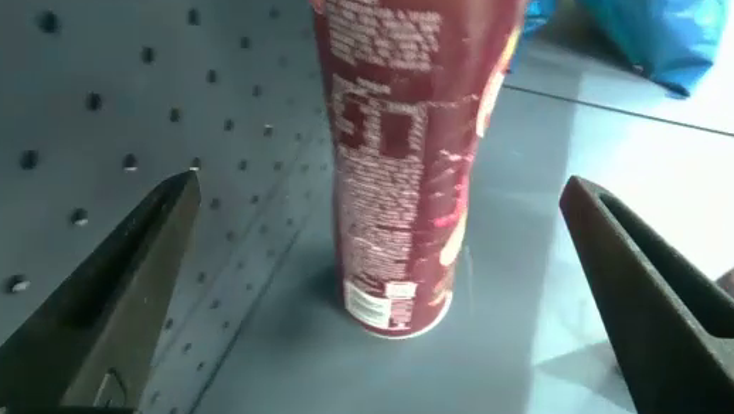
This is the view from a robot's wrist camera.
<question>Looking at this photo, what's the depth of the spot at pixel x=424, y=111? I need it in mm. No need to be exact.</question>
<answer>Around 131 mm.</answer>
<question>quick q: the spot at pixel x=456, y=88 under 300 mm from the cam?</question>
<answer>Yes.</answer>
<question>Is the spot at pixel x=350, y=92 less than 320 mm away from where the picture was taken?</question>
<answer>Yes.</answer>
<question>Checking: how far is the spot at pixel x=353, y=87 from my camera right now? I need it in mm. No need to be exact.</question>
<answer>Around 130 mm.</answer>
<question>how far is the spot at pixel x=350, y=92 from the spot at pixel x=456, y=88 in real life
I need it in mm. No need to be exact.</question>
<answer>Around 30 mm.</answer>
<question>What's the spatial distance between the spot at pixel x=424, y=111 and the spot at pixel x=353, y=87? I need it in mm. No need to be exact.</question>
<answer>Around 21 mm.</answer>
